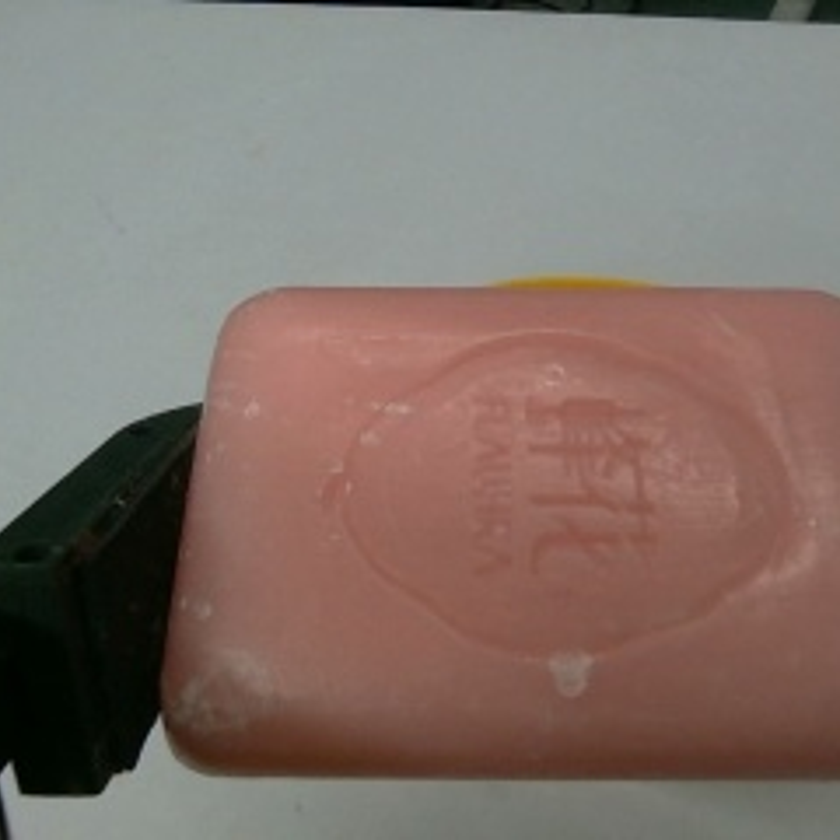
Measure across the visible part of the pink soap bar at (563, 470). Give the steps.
Actual size ≈ 5.0 cm
Endpoints: (563, 292), (563, 775)
Size in the image = 775 - 292 = 483 px
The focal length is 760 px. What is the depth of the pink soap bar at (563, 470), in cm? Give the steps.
Depth = focal length · actual size / size in the image = 760 · 5.0 / 483 = 7.9 cm
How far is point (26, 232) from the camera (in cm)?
35.2
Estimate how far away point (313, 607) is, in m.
0.07
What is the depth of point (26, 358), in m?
0.30
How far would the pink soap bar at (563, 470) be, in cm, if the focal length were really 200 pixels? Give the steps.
Depth = focal length · actual size / size in the image = 200 · 5.0 / 483 = 2.1 cm
